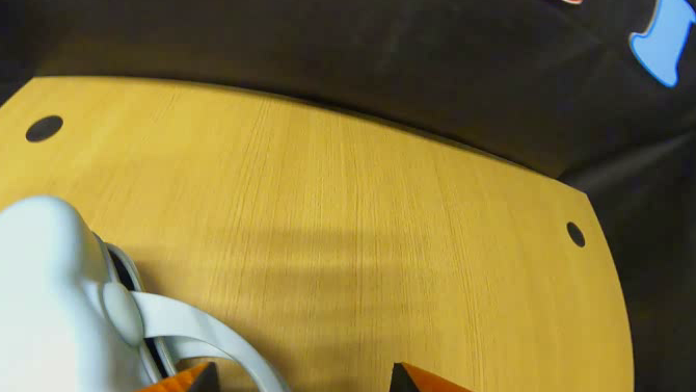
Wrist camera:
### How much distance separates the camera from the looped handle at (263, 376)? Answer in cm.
16 cm

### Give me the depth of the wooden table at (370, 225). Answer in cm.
34 cm

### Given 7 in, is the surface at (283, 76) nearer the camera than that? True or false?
false

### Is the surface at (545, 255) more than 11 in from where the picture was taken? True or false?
true

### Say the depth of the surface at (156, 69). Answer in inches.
15 in

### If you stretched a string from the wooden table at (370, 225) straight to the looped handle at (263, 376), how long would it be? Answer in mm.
210 mm

